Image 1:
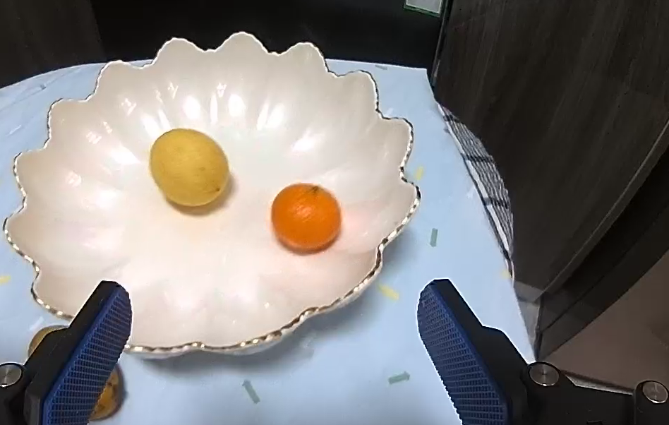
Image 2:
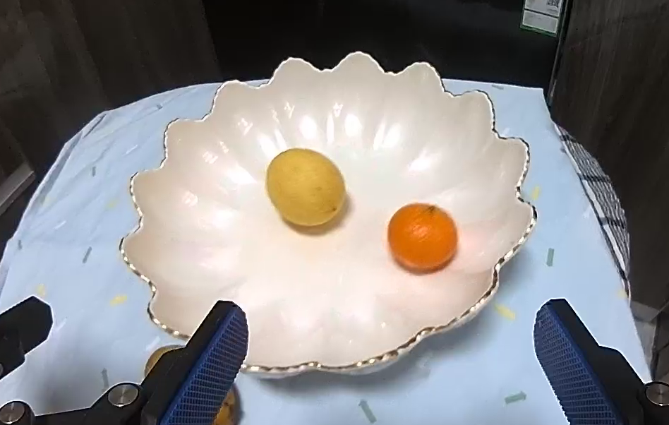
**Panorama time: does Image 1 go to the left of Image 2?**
No.

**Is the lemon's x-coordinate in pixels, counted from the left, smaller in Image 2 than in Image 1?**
No.

